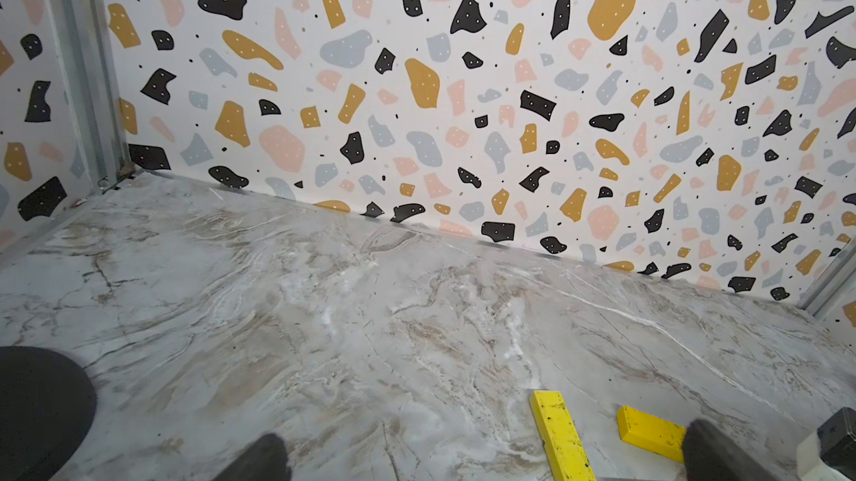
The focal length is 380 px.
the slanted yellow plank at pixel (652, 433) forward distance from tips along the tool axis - 7.0 in.
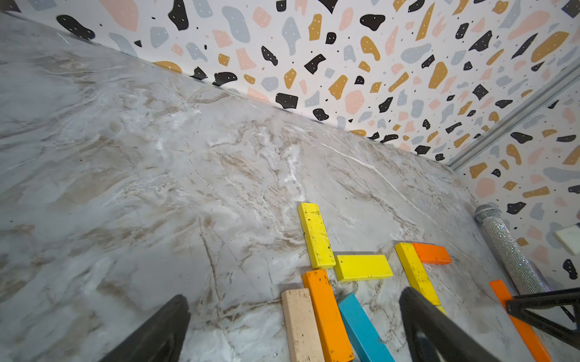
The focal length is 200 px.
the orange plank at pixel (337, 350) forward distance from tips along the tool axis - 2.0 in.
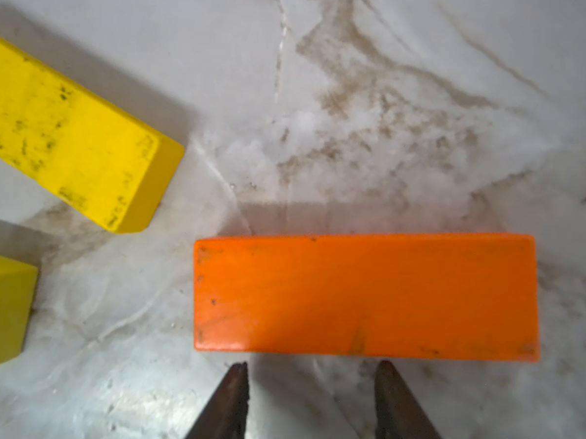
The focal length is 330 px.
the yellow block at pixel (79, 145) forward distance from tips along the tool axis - 1.2 in.
